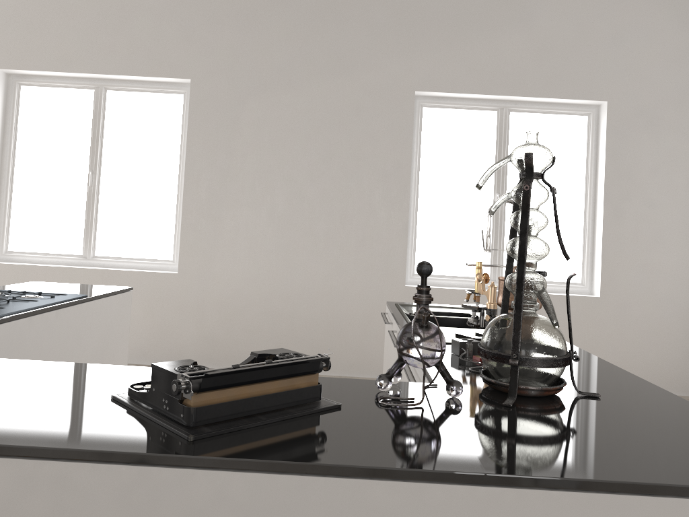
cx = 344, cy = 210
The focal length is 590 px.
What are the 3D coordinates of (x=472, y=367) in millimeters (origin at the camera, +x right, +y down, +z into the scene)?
(369, 450, 1713)

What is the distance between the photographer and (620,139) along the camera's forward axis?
5.38 m

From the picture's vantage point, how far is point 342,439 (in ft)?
3.48

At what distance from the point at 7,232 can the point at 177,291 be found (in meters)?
1.74

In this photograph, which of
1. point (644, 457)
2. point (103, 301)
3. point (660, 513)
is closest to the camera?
point (660, 513)

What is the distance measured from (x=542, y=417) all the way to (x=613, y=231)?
14.9 feet

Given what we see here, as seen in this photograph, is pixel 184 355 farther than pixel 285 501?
Yes

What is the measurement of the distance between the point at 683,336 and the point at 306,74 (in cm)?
412

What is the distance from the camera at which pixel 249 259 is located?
5.36 m

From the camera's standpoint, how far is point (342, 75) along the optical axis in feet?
17.8

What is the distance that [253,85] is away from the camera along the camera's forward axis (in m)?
5.42

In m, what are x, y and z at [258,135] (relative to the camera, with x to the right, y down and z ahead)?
(-0.79, -0.68, 5.40)

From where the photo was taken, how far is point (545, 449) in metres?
1.07

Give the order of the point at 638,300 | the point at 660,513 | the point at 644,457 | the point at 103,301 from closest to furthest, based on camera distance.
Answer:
the point at 660,513
the point at 644,457
the point at 103,301
the point at 638,300

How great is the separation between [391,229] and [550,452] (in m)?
4.32

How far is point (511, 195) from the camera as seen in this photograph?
1515 mm

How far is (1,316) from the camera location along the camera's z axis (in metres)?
2.15

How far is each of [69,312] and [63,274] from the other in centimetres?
303

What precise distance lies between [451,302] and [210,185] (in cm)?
241

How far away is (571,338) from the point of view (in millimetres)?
1473

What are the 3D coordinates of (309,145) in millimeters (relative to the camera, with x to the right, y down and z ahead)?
(-321, -591, 5399)

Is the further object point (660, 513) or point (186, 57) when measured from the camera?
point (186, 57)

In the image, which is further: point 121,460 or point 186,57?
point 186,57
